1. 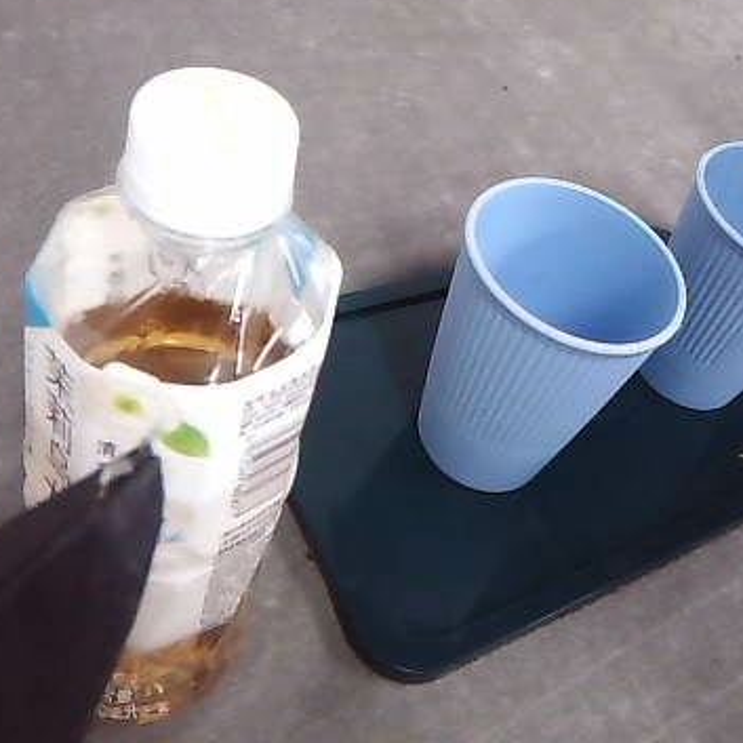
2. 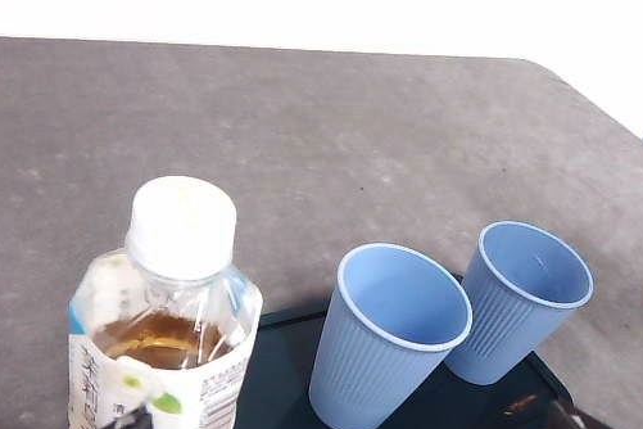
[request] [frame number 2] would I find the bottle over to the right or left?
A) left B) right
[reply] A) left
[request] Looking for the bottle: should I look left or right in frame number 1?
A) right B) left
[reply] B) left
